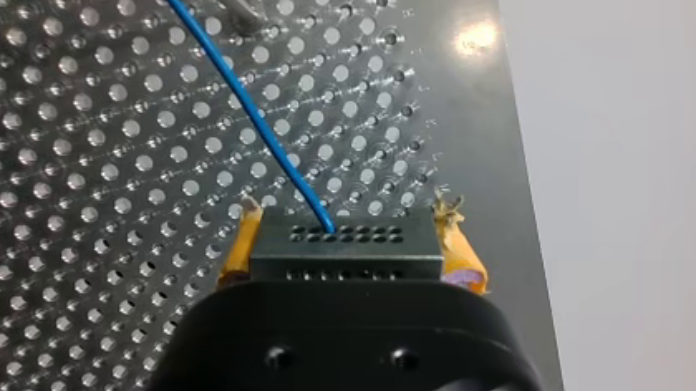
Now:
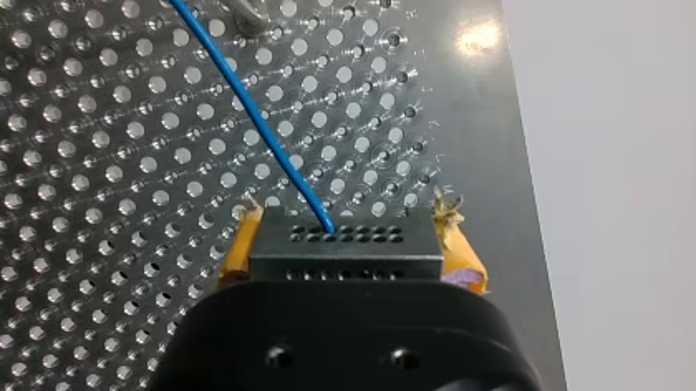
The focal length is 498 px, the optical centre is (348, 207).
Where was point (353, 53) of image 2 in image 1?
[350, 52]
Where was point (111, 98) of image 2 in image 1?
[107, 96]
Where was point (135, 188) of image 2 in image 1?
[130, 186]
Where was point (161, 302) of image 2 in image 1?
[157, 301]
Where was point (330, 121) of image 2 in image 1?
[327, 120]
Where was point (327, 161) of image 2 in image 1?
[323, 160]
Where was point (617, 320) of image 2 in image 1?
[614, 320]
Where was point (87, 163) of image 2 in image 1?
[82, 161]
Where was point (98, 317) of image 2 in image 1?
[94, 316]
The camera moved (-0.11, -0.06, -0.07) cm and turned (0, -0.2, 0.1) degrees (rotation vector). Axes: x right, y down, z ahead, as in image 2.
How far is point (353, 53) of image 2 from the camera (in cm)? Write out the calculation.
Match in image 1: (350, 52)
Lens distortion: small
Without the rotation = (350, 52) rotated by (0, 0.2, -0.1) degrees = (351, 52)
Disparity in x = 351 - 353 = -2 px, too small to triangulate
Depth: about 30.0 cm
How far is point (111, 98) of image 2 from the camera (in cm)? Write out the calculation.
Match in image 1: (107, 96)
Lens distortion: small
Without the rotation = (107, 96) rotated by (0, 0.2, -0.1) degrees = (109, 97)
Disparity in x = 109 - 111 = -2 px, too small to triangulate
Depth: about 28.8 cm
